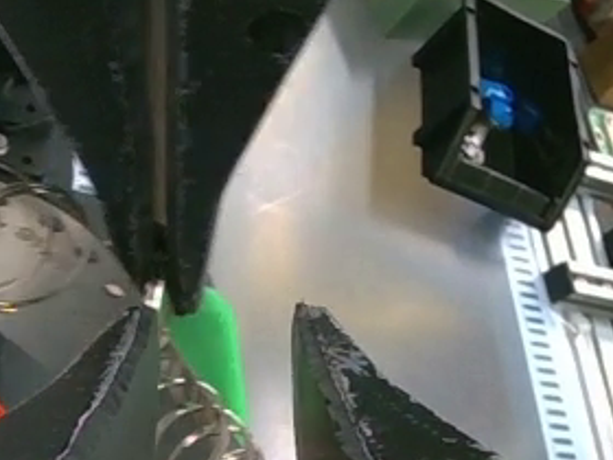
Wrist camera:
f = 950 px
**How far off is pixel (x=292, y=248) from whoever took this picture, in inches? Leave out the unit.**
26.1

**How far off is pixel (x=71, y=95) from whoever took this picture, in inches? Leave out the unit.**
4.8

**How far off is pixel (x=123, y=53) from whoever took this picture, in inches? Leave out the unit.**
4.5

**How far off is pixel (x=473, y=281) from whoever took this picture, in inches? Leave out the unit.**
29.4

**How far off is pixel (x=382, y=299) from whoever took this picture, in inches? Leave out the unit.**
27.0

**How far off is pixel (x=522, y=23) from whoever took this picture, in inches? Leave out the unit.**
32.5

